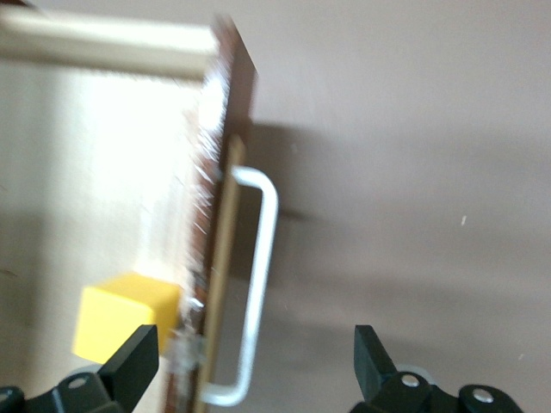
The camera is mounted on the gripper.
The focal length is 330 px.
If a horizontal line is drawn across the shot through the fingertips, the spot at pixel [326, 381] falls below it.
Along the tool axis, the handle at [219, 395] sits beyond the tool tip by 2.5 inches.
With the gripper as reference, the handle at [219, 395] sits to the left.
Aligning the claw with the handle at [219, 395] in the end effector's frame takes 1.2 inches to the left and 2.9 inches down.
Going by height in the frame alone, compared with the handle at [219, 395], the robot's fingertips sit higher.
